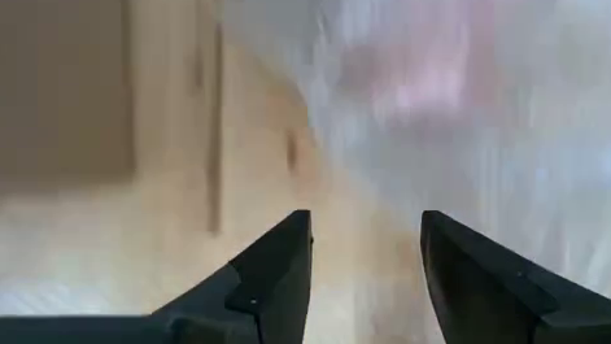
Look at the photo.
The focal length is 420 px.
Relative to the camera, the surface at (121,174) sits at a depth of 30.6 centimetres.
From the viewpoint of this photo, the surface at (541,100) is 24.7 centimetres away.
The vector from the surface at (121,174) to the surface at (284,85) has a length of 13.3 centimetres.
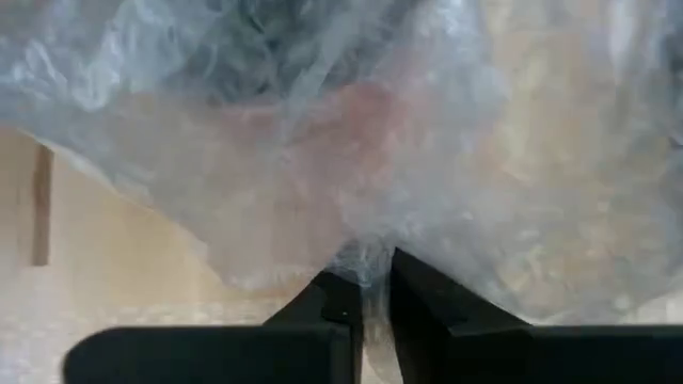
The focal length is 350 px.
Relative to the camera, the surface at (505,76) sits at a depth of 20.4 centimetres.
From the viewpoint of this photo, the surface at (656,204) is 19.2 centimetres away.
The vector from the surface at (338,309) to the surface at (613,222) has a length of 20.5 centimetres.
